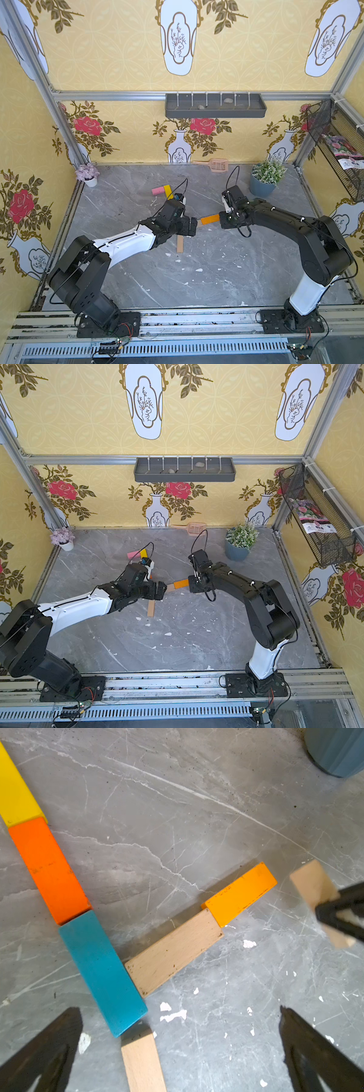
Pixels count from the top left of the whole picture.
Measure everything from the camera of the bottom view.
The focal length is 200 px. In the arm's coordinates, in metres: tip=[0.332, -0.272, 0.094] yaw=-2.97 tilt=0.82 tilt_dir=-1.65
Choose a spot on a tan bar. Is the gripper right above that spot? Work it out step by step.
Tan bar: at (173, 952)
Spot straight below the gripper: (151, 999)
Error right in the image ≈ 0.017 m
Error up in the image ≈ 0.037 m
Image right, in the arm's axes = (cos(yaw), sin(yaw)) = (cos(-2.97), sin(-2.97)) = (-0.985, -0.171)
Image up, in the arm's axes = (-sin(yaw), cos(yaw)) = (0.171, -0.985)
Move = error right × image right + error up × image up = 0.017 × (-0.985, -0.171) + 0.037 × (0.171, -0.985) = (-0.010, -0.039) m
Target = tip + move = (0.332, -0.272) + (-0.010, -0.039) = (0.322, -0.311) m
Length of the move = √((-0.010)² + (-0.039)²) = 0.040 m
Lined up (within 0.02 m)? 0.040 ≥ 0.02, so no
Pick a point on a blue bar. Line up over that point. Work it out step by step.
Blue bar: at (102, 974)
Spot straight below the gripper: (151, 999)
Error right in the image ≈ -0.040 m
Error up in the image ≈ 0.019 m
Image right, in the arm's axes = (cos(yaw), sin(yaw)) = (cos(-2.97), sin(-2.97)) = (-0.985, -0.171)
Image up, in the arm's axes = (-sin(yaw), cos(yaw)) = (0.171, -0.985)
Move = error right × image right + error up × image up = -0.040 × (-0.985, -0.171) + 0.019 × (0.171, -0.985) = (0.043, -0.012) m
Target = tip + move = (0.332, -0.272) + (0.043, -0.012) = (0.375, -0.284) m
Length of the move = √(0.043² + (-0.012)²) = 0.045 m
Lined up already (within 0.02 m)? 0.045 ≥ 0.02, so no
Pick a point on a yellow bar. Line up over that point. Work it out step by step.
Yellow bar: at (2, 780)
Spot straight below the gripper: (151, 999)
Error right in the image ≈ -0.140 m
Error up in the image ≈ 0.172 m
Image right, in the arm's axes = (cos(yaw), sin(yaw)) = (cos(-2.97), sin(-2.97)) = (-0.985, -0.171)
Image up, in the arm's axes = (-sin(yaw), cos(yaw)) = (0.171, -0.985)
Move = error right × image right + error up × image up = -0.140 × (-0.985, -0.171) + 0.172 × (0.171, -0.985) = (0.167, -0.145) m
Target = tip + move = (0.332, -0.272) + (0.167, -0.145) = (0.499, -0.417) m
Length of the move = √(0.167² + (-0.145)²) = 0.221 m
Lined up already (within 0.02 m)? 0.221 ≥ 0.02, so no
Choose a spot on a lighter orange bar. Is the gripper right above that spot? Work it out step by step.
Lighter orange bar: at (239, 893)
Spot straight below the gripper: (151, 999)
Error right in the image ≈ 0.085 m
Error up in the image ≈ 0.092 m
Image right, in the arm's axes = (cos(yaw), sin(yaw)) = (cos(-2.97), sin(-2.97)) = (-0.985, -0.171)
Image up, in the arm's axes = (-sin(yaw), cos(yaw)) = (0.171, -0.985)
Move = error right × image right + error up × image up = 0.085 × (-0.985, -0.171) + 0.092 × (0.171, -0.985) = (-0.068, -0.105) m
Target = tip + move = (0.332, -0.272) + (-0.068, -0.105) = (0.264, -0.377) m
Length of the move = √((-0.068)² + (-0.105)²) = 0.125 m
Lined up (within 0.02 m)? 0.125 ≥ 0.02, so no
